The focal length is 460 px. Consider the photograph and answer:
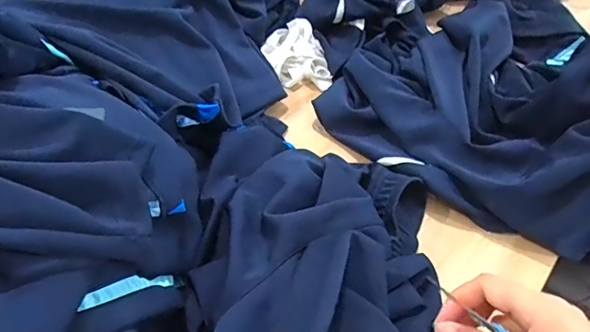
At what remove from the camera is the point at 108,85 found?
47.4 centimetres

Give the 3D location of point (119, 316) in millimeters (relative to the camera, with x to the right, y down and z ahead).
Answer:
(-121, 104, 320)

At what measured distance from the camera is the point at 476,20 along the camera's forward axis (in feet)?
2.152

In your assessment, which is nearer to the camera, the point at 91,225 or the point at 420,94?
the point at 91,225

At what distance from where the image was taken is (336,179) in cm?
47.0

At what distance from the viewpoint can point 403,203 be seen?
0.496m

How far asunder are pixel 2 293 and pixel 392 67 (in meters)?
0.520

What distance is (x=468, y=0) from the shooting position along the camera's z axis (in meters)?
0.818

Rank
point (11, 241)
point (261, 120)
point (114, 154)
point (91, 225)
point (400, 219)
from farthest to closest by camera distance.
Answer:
point (261, 120) > point (400, 219) > point (114, 154) > point (91, 225) > point (11, 241)

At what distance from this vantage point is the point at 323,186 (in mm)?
463

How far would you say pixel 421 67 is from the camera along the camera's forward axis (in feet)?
1.984

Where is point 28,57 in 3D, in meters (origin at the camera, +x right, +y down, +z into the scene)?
(-0.233, -0.095, 0.406)

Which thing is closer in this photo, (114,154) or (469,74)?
(114,154)

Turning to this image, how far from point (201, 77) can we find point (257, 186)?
169mm

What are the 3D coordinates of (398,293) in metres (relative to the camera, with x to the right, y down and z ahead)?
(0.084, 0.103, 0.375)

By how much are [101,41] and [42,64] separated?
8.4 centimetres

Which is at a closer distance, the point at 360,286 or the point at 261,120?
the point at 360,286

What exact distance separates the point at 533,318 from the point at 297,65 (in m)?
0.462

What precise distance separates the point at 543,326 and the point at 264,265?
20.1cm

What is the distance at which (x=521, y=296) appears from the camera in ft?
0.925

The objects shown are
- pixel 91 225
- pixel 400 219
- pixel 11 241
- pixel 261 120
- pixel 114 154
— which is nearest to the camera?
pixel 11 241

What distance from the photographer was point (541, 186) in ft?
1.497

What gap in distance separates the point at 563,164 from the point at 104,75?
1.550 ft
